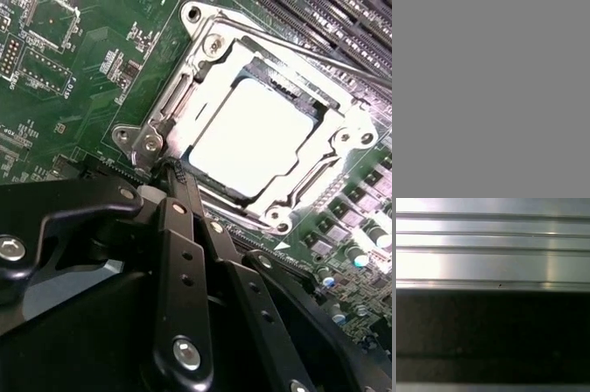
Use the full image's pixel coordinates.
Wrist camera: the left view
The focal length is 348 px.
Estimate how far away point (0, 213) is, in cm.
8.1
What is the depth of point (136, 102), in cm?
15.0
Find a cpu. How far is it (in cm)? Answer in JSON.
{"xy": [255, 131], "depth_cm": 14.7}
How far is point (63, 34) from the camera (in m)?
0.137
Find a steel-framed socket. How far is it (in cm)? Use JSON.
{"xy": [159, 105], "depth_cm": 14.5}
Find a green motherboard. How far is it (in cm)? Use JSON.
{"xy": [80, 53], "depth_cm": 14.0}
